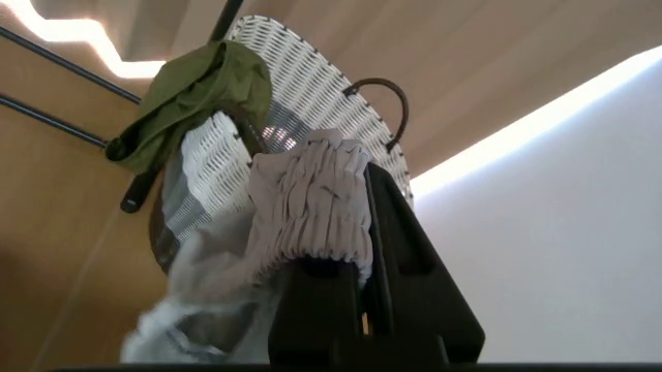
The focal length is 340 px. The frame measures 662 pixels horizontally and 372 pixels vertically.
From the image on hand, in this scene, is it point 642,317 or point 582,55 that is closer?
point 642,317

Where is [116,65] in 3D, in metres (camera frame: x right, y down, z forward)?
(-0.563, -0.319, 0.868)

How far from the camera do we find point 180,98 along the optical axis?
42.9cm

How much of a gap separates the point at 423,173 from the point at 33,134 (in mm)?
1108

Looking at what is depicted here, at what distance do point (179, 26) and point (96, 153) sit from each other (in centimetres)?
36.5

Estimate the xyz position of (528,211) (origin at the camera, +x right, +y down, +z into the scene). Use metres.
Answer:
(0.517, 0.063, 0.884)

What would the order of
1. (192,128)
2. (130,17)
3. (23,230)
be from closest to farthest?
(192,128)
(23,230)
(130,17)

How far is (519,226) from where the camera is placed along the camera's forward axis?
34.86 inches

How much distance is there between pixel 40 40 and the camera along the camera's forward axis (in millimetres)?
783

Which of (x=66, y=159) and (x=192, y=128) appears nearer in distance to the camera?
(x=192, y=128)

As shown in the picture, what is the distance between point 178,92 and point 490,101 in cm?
86.4

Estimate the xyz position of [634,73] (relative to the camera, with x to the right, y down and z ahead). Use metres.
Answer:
(0.738, -0.278, 0.816)

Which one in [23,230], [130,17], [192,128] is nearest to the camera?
[192,128]

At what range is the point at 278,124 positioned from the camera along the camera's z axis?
771 millimetres

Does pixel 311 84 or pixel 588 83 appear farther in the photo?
pixel 588 83

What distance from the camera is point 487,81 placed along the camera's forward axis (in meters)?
0.912

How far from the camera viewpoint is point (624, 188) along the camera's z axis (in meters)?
0.741

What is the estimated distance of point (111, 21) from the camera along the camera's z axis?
79.8 centimetres

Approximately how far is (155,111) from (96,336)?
0.479 m

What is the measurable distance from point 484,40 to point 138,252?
94.3 centimetres

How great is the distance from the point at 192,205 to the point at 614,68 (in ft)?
3.411

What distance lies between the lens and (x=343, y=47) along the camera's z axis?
0.847 m

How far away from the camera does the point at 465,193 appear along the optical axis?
1.058 m
